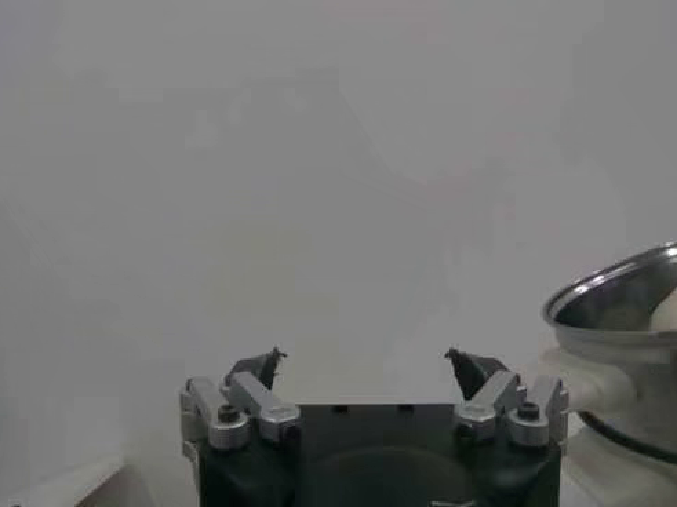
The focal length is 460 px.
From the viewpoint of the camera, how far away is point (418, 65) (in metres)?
0.65

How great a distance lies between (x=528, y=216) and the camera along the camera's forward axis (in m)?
0.65

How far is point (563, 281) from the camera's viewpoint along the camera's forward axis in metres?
0.65

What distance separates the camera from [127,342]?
2.189 ft

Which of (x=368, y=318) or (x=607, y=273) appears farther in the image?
(x=368, y=318)

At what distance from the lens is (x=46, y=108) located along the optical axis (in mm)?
664

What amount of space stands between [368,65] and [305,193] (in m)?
0.20

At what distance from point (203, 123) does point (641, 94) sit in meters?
0.62

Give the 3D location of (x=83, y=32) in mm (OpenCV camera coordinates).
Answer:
(-372, -322, 658)

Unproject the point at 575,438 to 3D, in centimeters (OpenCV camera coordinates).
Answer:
(16.0, 12.5, 30.2)

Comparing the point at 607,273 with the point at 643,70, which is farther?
the point at 643,70

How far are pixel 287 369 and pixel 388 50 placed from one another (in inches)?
19.00

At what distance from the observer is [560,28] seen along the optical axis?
2.076ft

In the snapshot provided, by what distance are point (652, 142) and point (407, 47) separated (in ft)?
1.22

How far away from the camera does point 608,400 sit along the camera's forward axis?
0.25 m

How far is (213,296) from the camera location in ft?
2.17

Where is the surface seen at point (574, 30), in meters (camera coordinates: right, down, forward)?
(0.332, -0.313, 0.632)

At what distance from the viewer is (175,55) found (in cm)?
65.7

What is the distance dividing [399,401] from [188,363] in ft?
1.03

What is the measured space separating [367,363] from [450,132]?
0.35 metres

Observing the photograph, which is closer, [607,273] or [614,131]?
[607,273]
